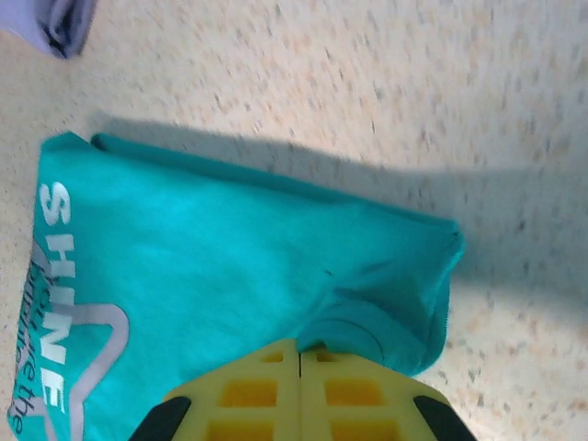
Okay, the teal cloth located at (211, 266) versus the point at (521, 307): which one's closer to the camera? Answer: The point at (521, 307) is in front.
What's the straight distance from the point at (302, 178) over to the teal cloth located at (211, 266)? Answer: Roughly 6 centimeters in a straight line.
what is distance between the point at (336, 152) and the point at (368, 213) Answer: It's about 4 centimeters.
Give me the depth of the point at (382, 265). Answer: It's 13 centimeters away.
